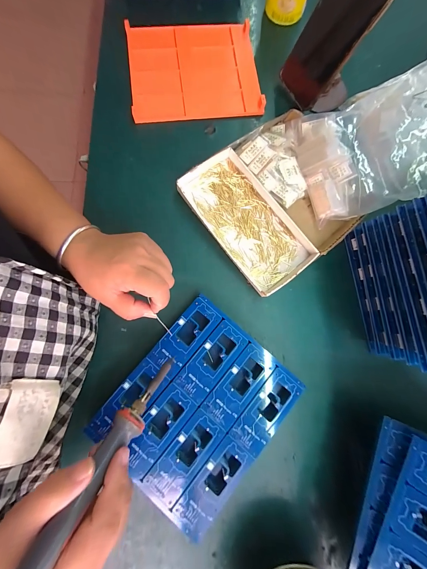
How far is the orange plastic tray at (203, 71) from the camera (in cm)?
36.6
